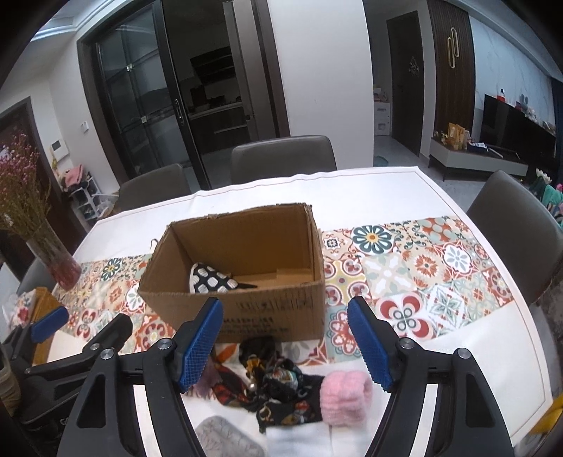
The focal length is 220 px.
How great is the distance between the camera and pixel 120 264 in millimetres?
520

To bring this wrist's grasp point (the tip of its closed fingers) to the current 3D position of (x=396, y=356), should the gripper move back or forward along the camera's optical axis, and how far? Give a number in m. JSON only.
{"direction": "back", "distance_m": 0.060}

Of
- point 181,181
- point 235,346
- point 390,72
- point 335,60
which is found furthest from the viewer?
point 390,72

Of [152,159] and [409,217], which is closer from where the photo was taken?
[409,217]

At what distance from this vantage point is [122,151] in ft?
4.653

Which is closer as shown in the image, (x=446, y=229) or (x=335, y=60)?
(x=446, y=229)

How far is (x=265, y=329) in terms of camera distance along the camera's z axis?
276 millimetres

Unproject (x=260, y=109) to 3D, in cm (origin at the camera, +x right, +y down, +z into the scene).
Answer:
(-18.1, -99.5, 139.5)

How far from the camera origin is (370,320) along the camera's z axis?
0.305ft

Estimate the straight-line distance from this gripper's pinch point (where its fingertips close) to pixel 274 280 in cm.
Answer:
27.5

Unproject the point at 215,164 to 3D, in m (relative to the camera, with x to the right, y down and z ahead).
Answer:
(-1.013, -1.131, 2.905)

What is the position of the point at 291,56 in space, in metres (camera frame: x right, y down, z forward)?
(0.043, -1.147, 0.971)

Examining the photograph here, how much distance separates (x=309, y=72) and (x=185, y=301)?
1428 millimetres

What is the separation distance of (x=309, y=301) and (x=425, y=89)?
2977 millimetres

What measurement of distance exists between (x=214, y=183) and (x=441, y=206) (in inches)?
93.45

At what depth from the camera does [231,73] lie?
2.685 metres

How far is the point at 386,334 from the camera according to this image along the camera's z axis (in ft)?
0.268

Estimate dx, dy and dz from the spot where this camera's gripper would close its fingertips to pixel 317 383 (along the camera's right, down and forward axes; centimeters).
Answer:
(4.4, 15.5, 12.0)

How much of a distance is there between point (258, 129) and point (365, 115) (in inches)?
32.24

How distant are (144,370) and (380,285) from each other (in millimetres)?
384

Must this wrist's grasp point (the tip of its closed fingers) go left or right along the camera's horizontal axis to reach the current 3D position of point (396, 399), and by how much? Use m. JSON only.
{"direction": "right", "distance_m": 0.035}

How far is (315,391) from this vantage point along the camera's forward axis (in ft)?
0.778

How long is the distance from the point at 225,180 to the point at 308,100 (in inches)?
59.19

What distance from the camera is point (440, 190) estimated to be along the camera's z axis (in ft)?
1.804

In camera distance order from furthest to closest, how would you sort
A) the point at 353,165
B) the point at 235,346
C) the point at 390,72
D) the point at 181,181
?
the point at 390,72
the point at 353,165
the point at 181,181
the point at 235,346

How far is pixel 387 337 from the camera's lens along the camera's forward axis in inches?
3.15

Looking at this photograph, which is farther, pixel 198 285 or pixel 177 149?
pixel 177 149
